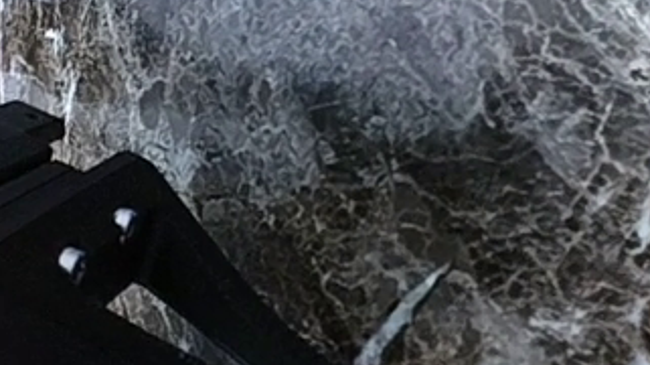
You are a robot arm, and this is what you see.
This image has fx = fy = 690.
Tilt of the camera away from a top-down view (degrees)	49
